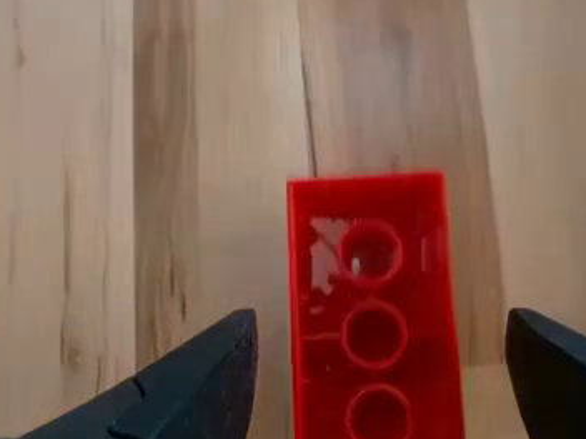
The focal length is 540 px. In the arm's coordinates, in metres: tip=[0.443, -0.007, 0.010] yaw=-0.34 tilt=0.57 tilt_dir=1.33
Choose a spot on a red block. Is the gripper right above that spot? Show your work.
Red block: at (373, 340)
Going straight down, the gripper lands at: (387, 330)
Gap right in the image ≈ -0.003 m
Gap up in the image ≈ -0.002 m
Image right, in the arm's axes = (cos(yaw), sin(yaw)) = (cos(-0.34), sin(-0.34)) = (0.943, -0.333)
Image up, in the arm's axes = (-sin(yaw), cos(yaw)) = (0.333, 0.943)
Move = gap right × image right + gap up × image up = -0.003 × (0.943, -0.333) + (-0.002) × (0.333, 0.943) = (-0.003, -0.001) m
New position = tip + move = (0.443, -0.007) + (-0.003, -0.001) = (0.440, -0.008) m
Distance to move = √((-0.003)² + (-0.001)²) = 0.003 m
Lined up (within 0.02 m)? 0.003 < 0.02, so yes
